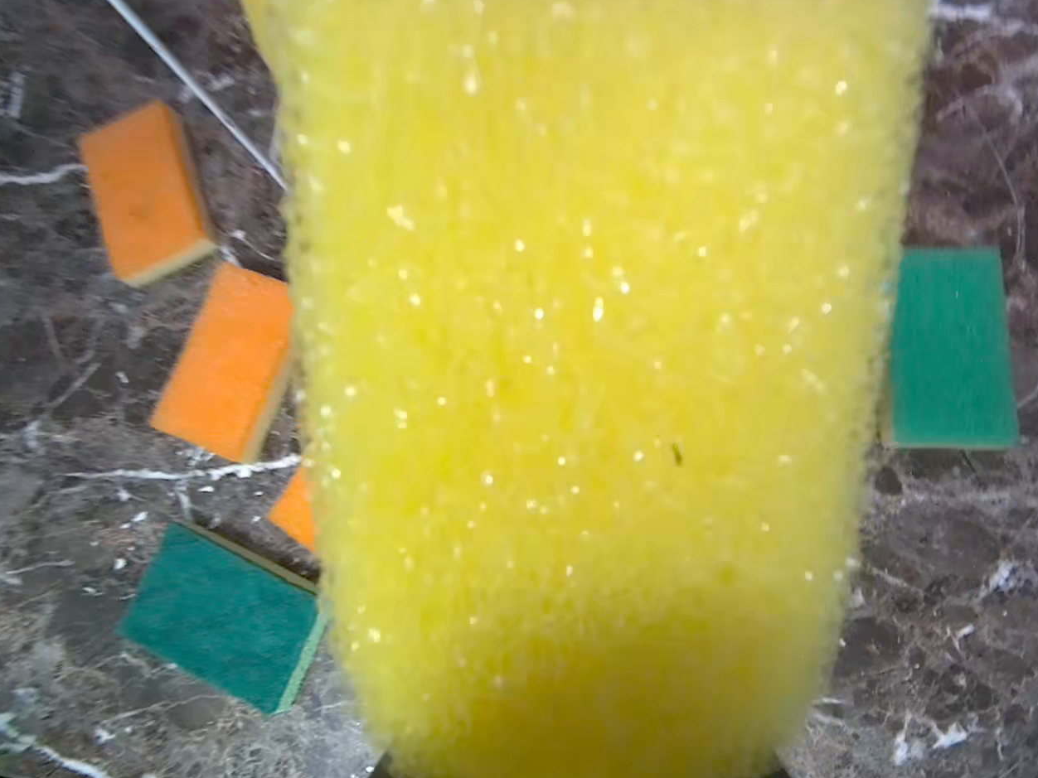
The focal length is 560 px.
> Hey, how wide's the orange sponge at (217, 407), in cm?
Approximately 7.5 cm.
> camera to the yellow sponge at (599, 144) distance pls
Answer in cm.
Around 5.4 cm.
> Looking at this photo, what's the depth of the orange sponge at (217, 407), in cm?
Depth: 37.0 cm.
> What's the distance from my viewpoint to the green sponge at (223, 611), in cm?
It's about 34.6 cm away.
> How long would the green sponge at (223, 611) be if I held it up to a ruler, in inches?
Somewhere around 4.8 in.
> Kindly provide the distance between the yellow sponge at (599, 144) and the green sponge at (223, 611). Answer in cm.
It comes to 39.1 cm.
